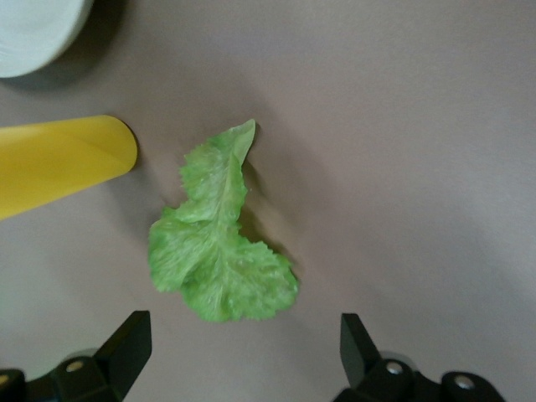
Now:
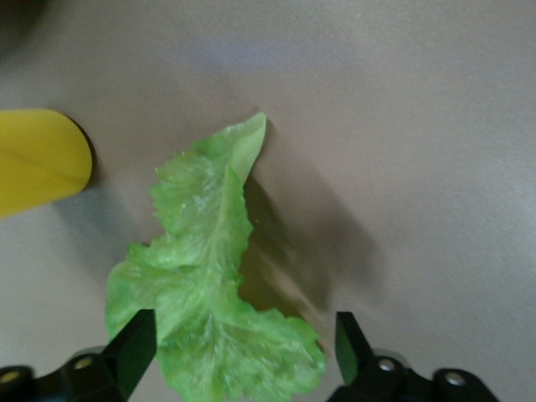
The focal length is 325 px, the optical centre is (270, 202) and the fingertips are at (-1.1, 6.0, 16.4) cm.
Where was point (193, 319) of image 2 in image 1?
[207, 259]
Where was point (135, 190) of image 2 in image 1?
[167, 170]
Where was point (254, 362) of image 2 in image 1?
[249, 286]
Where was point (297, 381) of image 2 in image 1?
[279, 298]
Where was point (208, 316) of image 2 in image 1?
[218, 256]
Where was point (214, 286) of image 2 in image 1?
[223, 232]
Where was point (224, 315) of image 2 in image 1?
[229, 248]
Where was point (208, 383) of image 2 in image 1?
[218, 304]
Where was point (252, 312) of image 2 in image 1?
[248, 244]
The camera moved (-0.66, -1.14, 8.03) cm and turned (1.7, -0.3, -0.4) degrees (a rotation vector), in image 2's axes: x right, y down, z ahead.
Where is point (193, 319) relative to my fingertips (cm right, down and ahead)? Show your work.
Match in image 1: (207, 259)
Lens distortion: small
Corrected for the turn = (207, 259) rotated by (-1.7, 0.3, 0.4) degrees = (208, 268)
Shift in y = 268 - 319 = -51 px
Pixels from centre = 268 - 202 = 66 px
Depth = (focal length · move down - pixels from centre · move ahead) / shift = (325 · (-1.14) - 66 · 8.03) / (-51) = (-370.5 - 529.98) / (-51) = -900.48 / (-51) = 17.7 cm
Right of the camera = (x - centre x) · depth / focal length = (193 - 270) · 17.7 / 325 = -4.2 cm
Down from the camera = (y - centre y) · depth / focal length = (319 - 202) · 17.7 / 325 = 6.4 cm
From the fingertips = (right, down, depth) - fingertips = (-4.2, 6.4, 17.7) - (-1.1, 6.0, 16.4) = (-3.1, 0.4, 1.3) cm
Between the fingers? maybe
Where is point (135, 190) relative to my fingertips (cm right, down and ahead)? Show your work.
Match in image 1: (167, 170)
Lens distortion: small
Corrected for the turn = (167, 170) rotated by (-1.7, 0.3, 0.4) degrees = (169, 179)
Shift in x = 169 - 135 = 34 px
Pixels from centre = 169 - 270 = -101 px
Depth = (focal length · move right - pixels from centre · move ahead) / shift = (325 · (-0.66) - (-101) · 8.03) / 34 = (-214.5 - (-811.03)) / 34 = 596.53 / 34 = 17.5 cm
Right of the camera = (x - centre x) · depth / focal length = (135 - 270) · 17.5 / 325 = -7.3 cm
Down from the camera = (y - centre y) · depth / focal length = (190 - 202) · 17.5 / 325 = -0.6 cm
From the fingertips = (right, down, depth) - fingertips = (-7.3, -0.6, 17.5) - (-1.1, 6.0, 16.4) = (-6.2, -6.6, 1.1) cm
Between the fingers? no
